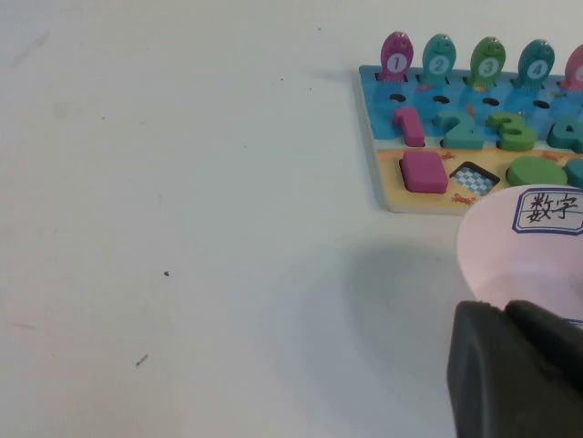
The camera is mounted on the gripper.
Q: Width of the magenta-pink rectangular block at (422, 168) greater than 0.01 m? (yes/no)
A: Yes.
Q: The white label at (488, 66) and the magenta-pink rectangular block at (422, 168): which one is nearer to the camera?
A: magenta-pink rectangular block
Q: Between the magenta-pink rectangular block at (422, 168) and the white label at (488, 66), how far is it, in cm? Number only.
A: 14.9
